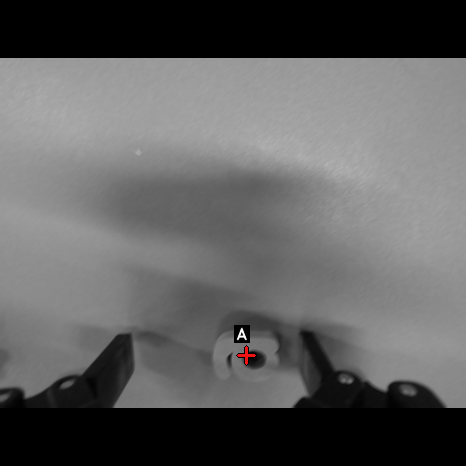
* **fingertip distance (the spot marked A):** 2 centimetres
